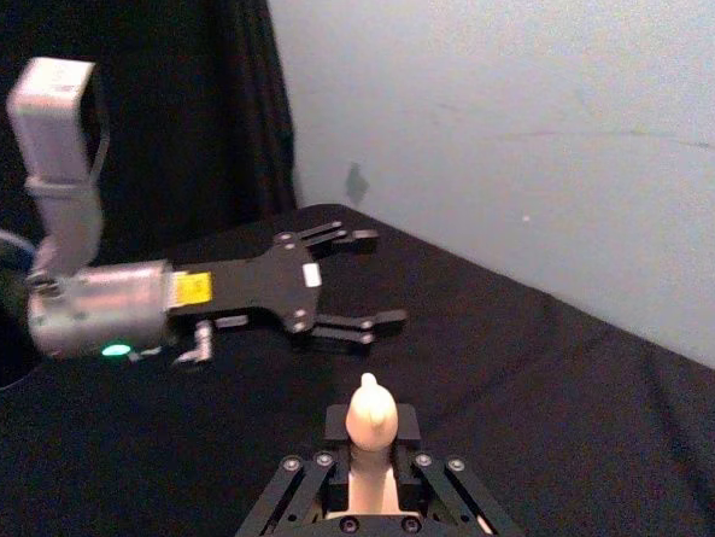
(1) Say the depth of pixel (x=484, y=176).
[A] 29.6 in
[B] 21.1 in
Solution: [B]
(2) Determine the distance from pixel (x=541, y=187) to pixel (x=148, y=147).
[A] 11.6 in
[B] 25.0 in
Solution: [B]
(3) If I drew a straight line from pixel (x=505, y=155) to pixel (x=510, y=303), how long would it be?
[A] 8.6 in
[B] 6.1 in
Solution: [B]
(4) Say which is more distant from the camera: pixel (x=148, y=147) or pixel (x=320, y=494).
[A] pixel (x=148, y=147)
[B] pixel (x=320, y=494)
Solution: [A]
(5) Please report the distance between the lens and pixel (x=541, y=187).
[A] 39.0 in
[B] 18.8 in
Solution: [B]
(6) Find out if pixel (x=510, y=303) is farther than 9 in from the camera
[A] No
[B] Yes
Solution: [B]
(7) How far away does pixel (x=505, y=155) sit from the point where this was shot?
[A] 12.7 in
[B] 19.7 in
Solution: [B]
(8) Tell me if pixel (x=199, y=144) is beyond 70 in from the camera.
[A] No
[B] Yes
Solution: [A]
